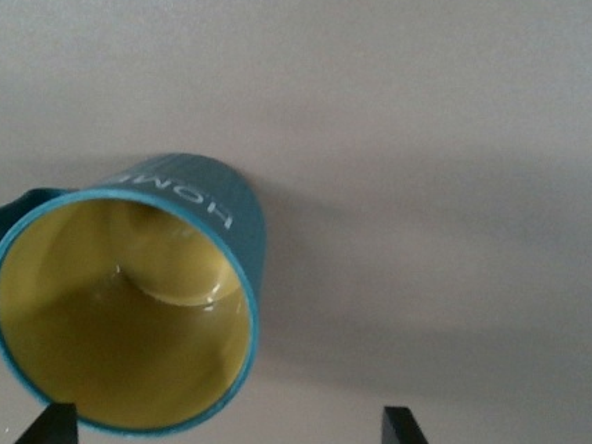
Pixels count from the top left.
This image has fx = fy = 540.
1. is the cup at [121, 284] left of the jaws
yes
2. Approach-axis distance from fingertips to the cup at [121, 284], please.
9.4cm
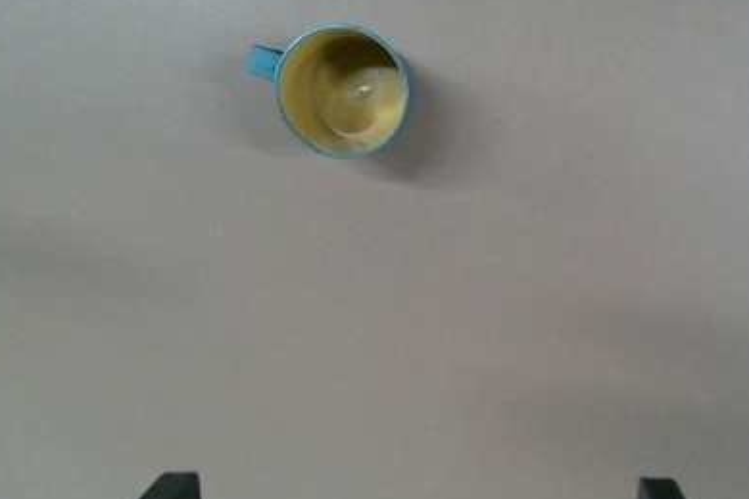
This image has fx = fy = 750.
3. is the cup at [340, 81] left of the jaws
yes
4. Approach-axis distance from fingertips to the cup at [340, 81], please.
40.6cm
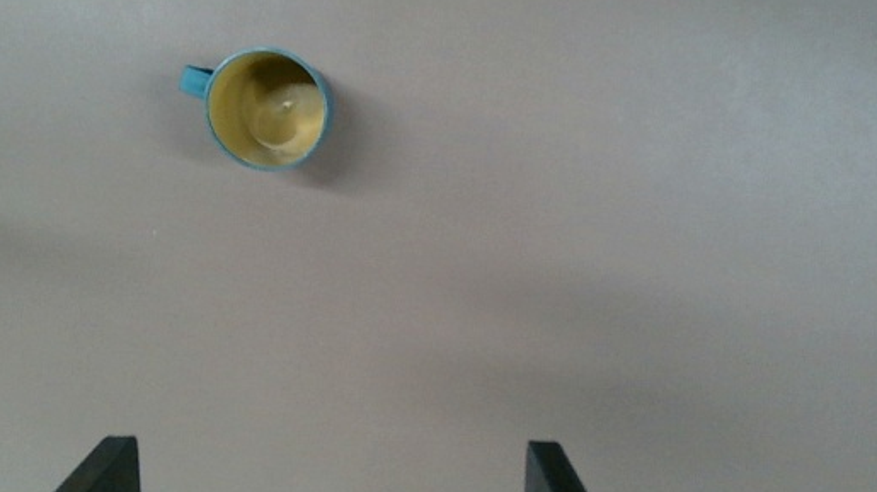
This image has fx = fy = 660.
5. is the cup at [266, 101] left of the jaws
yes
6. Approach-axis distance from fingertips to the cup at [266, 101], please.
38.8cm
